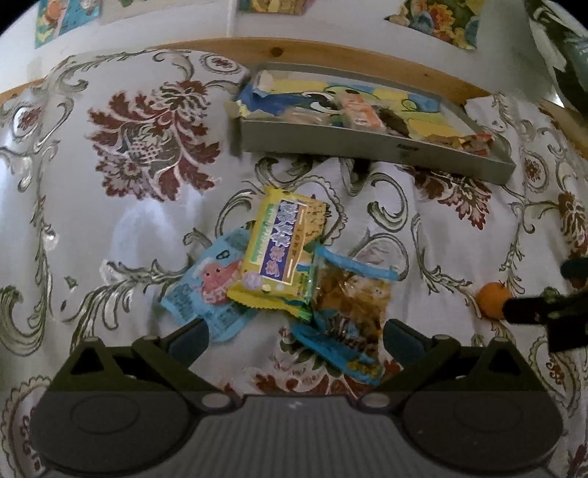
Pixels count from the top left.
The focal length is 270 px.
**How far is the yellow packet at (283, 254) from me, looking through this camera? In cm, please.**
19.4 cm

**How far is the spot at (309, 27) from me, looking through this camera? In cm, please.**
39.2 cm

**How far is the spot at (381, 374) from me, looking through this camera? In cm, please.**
17.2 cm

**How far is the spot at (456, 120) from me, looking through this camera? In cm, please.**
37.9 cm

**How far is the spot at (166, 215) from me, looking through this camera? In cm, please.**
21.4 cm

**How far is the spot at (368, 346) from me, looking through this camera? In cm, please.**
17.6 cm

